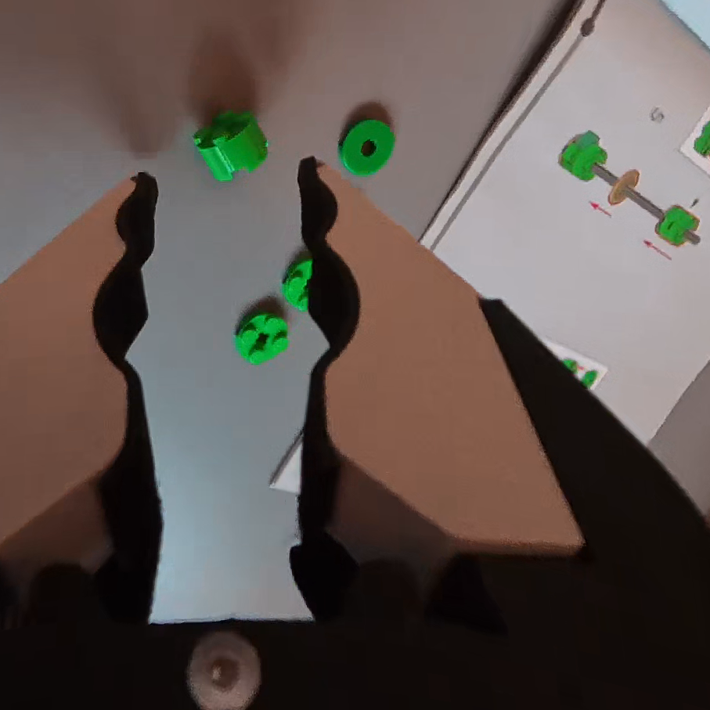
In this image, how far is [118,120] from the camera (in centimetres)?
13.5

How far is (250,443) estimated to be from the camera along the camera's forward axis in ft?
0.696

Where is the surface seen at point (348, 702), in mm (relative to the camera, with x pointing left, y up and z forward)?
(2, -26, 55)

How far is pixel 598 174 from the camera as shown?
0.719ft

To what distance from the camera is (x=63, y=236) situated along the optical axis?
0.100 metres

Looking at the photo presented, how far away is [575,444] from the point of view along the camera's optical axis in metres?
0.083

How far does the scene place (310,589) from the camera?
0.261 metres

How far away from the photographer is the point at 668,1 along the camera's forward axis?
0.194 meters

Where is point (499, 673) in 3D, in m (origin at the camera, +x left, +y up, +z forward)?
(-0.010, -0.024, 0.059)

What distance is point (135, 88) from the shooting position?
0.436 feet

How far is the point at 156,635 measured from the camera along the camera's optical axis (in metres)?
0.056

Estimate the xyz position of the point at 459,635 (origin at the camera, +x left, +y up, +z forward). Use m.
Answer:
(-0.007, -0.022, 0.061)
